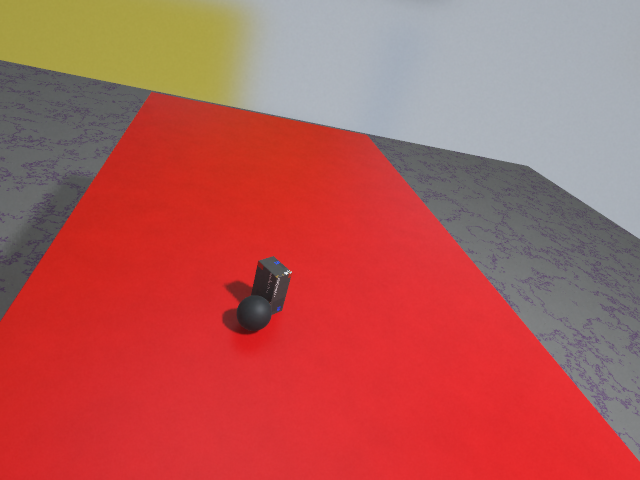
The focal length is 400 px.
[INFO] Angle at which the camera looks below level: 30°
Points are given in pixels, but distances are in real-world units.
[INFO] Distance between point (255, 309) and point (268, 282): 6cm
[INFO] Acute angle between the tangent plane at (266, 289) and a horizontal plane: 90°
